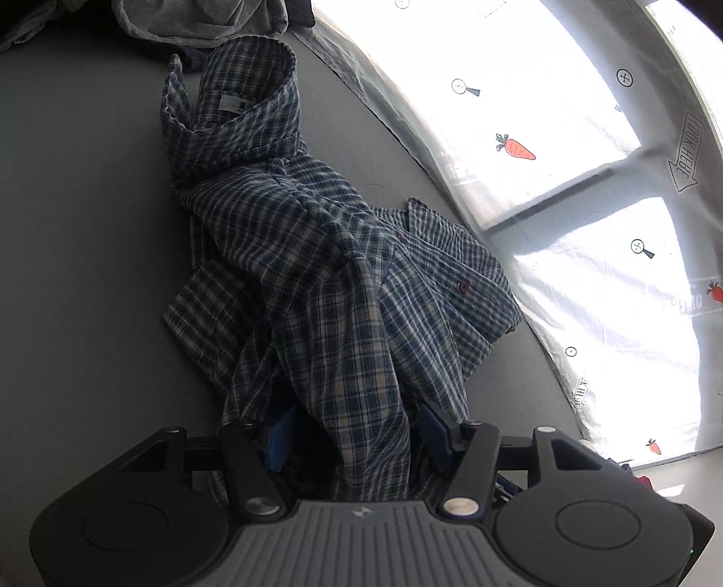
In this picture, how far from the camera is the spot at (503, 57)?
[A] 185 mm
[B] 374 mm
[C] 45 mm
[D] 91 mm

[B]

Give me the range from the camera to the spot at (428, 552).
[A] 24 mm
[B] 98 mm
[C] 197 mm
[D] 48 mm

[D]

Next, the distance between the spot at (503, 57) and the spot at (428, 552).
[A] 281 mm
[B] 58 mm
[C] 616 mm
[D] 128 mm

[C]

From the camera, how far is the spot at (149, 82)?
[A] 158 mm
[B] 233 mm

[B]

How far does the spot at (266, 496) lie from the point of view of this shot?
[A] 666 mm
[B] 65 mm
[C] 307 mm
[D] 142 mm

[B]

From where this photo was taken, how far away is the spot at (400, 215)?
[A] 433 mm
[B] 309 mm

[A]

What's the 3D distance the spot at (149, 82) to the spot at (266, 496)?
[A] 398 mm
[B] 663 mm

[A]

